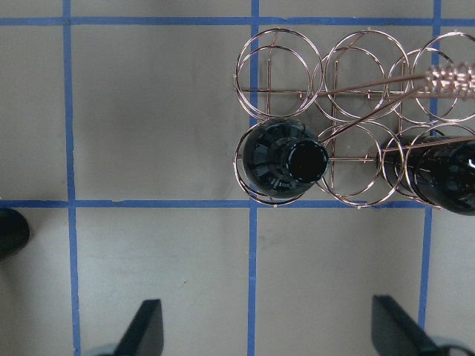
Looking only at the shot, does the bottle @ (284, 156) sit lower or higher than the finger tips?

Higher

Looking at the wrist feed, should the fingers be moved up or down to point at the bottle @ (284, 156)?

Up

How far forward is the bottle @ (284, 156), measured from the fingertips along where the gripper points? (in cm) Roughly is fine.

5 cm

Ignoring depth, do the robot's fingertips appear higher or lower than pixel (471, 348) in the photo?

Higher

